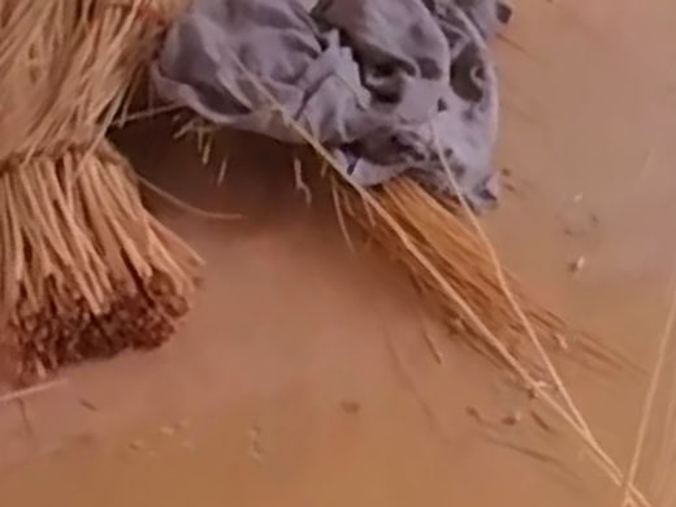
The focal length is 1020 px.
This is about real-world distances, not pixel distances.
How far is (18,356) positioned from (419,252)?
532 mm

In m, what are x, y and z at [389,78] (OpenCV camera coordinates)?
(0.082, -0.279, 1.624)

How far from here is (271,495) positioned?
47.23 inches

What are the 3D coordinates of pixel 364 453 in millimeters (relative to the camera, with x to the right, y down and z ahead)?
(32, 242, 1228)

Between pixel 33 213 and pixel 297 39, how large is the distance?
516 millimetres

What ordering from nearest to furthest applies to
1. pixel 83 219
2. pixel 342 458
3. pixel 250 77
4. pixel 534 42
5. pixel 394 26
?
pixel 342 458 < pixel 83 219 < pixel 250 77 < pixel 394 26 < pixel 534 42

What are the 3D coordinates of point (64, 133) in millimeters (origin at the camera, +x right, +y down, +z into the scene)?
(-368, -162, 1398)

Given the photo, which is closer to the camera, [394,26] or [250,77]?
[250,77]

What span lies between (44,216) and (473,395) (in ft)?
1.974

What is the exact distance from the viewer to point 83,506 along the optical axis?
1.167 meters

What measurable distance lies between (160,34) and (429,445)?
0.792 metres

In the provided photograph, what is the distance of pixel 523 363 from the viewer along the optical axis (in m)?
1.266

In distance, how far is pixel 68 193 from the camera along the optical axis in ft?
4.451

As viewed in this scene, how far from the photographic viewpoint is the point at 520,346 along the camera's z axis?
4.218 feet

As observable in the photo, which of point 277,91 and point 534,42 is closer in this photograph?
point 277,91

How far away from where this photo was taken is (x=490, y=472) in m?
1.191

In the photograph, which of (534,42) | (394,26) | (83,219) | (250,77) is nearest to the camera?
(83,219)

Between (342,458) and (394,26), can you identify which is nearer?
(342,458)

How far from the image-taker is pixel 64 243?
1290 mm

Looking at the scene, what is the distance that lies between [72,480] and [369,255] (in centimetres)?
48.2

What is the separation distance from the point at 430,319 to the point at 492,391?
133 millimetres

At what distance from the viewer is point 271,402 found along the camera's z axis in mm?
1263

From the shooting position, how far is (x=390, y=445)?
1230 millimetres
